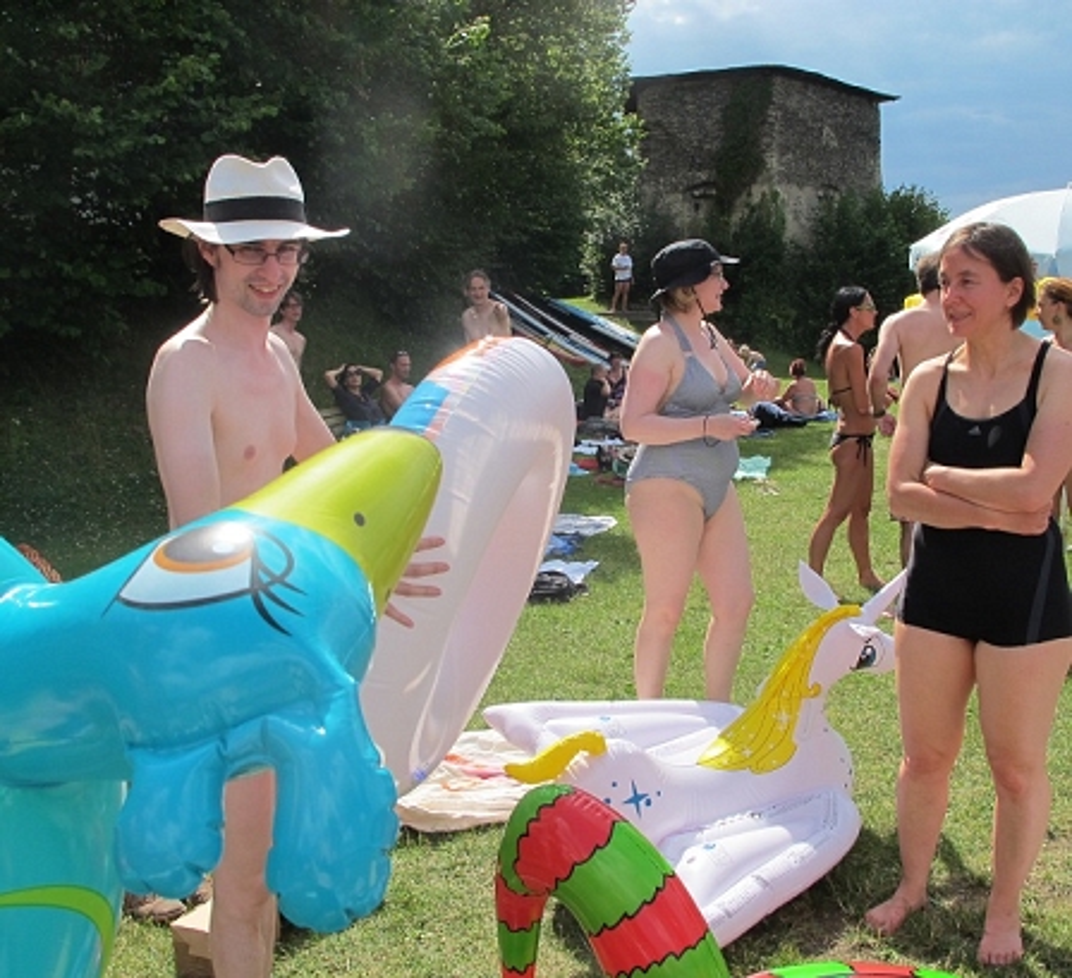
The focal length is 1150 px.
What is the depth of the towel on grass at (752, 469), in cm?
1116.4
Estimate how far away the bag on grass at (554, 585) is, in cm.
671.1
